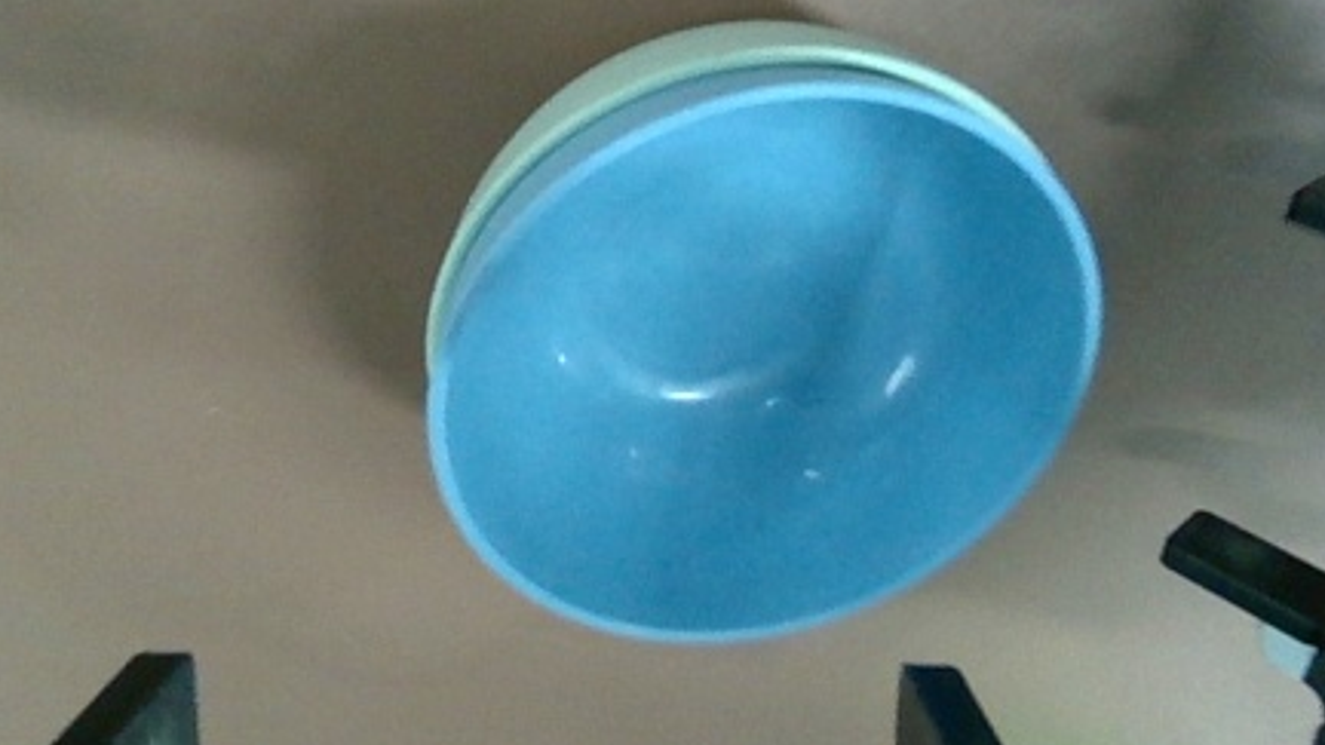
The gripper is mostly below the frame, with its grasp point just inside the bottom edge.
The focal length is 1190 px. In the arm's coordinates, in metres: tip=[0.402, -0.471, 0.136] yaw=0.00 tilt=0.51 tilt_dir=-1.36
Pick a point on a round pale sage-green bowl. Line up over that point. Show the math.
Round pale sage-green bowl: at (691, 53)
Spot straight below the gripper: (513, 296)
Error right in the picture ~ 0.036 m
Error up in the picture ~ 0.054 m
Picture right, in the arm's axes = (cos(yaw), sin(yaw)) = (cos(0.00), sin(0.00)) = (1.000, 0.000)
Picture up, in the arm's axes = (-sin(yaw), cos(yaw)) = (0.000, 1.000)
Move = error right * picture right + error up * picture up = 0.036 * (1.000, 0.000) + 0.054 * (0.000, 1.000) = (0.036, 0.054) m
Goal = tip + move = (0.402, -0.471) + (0.036, 0.054) = (0.438, -0.417) m
Length of the move = sqrt(0.036**2 + 0.054**2) = 0.065 m
Lined up before the move (within 0.02 m)? 0.065 >= 0.02, so no
